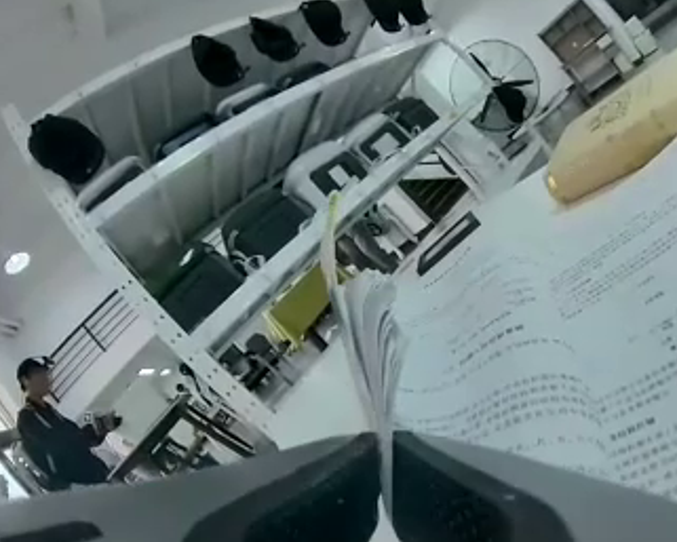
the spot at (169,228) distance from lens (millimetres)	1158
the yellowish packet located at (654,119) depth (millimetres)	177
the yellowish packet located at (654,119) ↔ the spot at (439,129) distance (millimetres)	1172
